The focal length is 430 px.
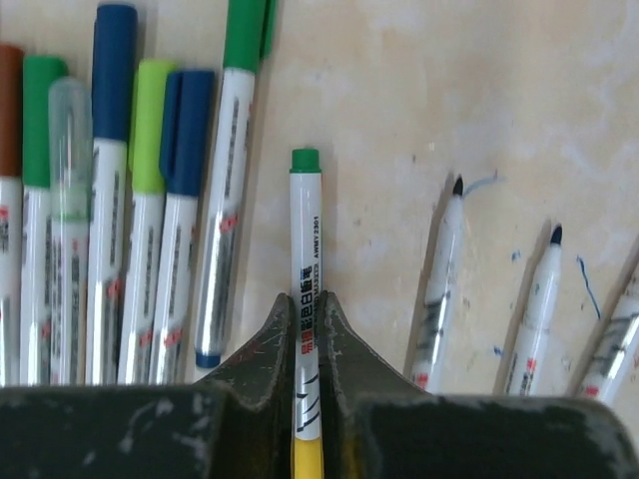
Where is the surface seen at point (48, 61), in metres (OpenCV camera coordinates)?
(-0.084, -0.055, 0.133)

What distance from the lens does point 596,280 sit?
0.494 feet

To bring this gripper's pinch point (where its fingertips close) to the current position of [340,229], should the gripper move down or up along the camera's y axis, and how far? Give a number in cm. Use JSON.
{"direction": "up", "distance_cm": 2.5}

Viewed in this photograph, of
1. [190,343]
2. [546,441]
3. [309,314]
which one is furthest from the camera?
[190,343]

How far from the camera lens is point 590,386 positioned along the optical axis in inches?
5.89

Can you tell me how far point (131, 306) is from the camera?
146mm

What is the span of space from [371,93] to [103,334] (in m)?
0.122

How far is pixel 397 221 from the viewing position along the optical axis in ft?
0.488

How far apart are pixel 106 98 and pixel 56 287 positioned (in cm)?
6.4

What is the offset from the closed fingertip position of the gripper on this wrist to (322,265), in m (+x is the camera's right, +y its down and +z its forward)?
(0.004, -0.012, 0.003)

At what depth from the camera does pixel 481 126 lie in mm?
143

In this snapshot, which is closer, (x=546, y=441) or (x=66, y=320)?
(x=546, y=441)

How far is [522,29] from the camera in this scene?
13.8 cm

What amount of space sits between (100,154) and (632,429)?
21.3cm

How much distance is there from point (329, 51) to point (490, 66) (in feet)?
0.173

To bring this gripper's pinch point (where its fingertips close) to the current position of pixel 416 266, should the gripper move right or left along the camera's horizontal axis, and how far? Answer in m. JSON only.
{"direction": "right", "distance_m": 0.037}

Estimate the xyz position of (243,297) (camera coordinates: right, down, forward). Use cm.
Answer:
(-2.7, 2.1, 15.4)

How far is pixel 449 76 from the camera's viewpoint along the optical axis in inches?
5.55

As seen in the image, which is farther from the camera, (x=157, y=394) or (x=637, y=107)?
(x=637, y=107)

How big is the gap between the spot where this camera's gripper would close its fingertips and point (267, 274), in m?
0.018

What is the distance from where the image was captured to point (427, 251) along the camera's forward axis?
0.494 ft

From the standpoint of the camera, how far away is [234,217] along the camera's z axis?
0.141 metres

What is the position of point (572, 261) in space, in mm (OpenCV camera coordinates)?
(89, 8, 150)

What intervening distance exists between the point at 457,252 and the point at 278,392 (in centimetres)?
9.3

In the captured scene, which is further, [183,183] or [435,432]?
[183,183]

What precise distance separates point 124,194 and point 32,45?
58 mm

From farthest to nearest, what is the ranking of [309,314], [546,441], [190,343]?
[190,343] > [309,314] > [546,441]
